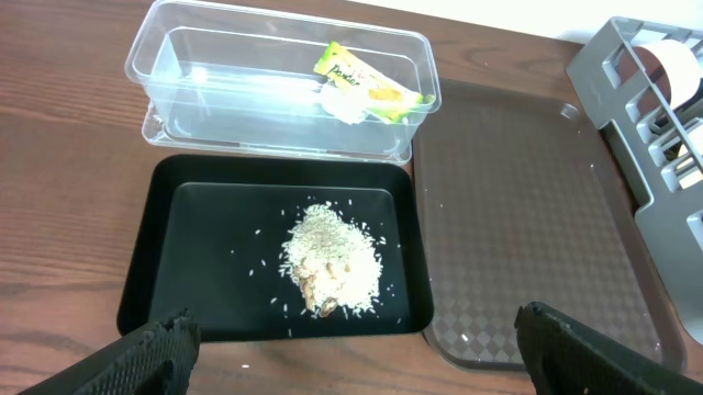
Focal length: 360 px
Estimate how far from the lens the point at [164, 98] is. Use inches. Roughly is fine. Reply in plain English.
Depth: 14 in.

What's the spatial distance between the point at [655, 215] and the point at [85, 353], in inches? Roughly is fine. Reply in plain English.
Just about 26 in.

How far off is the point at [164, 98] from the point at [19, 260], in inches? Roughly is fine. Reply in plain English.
About 8 in, straight-line.

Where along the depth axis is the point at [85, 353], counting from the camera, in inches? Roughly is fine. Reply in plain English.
Depth: 12 in.

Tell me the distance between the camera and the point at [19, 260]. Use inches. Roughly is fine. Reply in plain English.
About 13 in from the camera.

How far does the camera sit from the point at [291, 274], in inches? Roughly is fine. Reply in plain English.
Around 14 in.

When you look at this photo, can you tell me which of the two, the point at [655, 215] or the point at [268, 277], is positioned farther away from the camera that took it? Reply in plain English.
That would be the point at [655, 215].

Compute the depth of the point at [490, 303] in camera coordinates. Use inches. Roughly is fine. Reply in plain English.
It's 15 in away.

